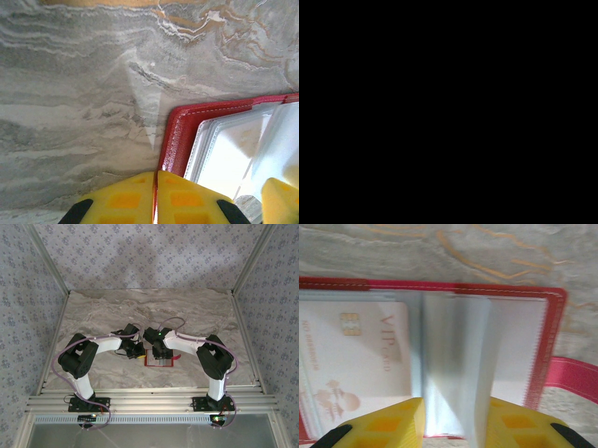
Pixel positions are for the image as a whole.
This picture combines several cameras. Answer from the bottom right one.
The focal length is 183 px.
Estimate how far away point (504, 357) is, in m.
0.108
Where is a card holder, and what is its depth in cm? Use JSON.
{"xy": [439, 285], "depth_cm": 9.3}
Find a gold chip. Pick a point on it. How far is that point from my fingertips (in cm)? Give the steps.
Where the fingertips would meet: at (451, 405), depth ≈ 9.3 cm
Gold chip: at (350, 324), depth ≈ 9.2 cm
Forward = object depth - fingertip depth = 9.2 - 9.3 = -0.1 cm
Right of the fingertips ≈ -5.1 cm
Down from the fingertips ≈ -4.1 cm
Straight-line distance = sqrt(forward^2 + right^2 + down^2) = sqrt((-0.1)^2 + (-5.1)^2 + (-4.1)^2) = 6.5 cm
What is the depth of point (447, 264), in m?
0.091
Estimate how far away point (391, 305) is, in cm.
9.0
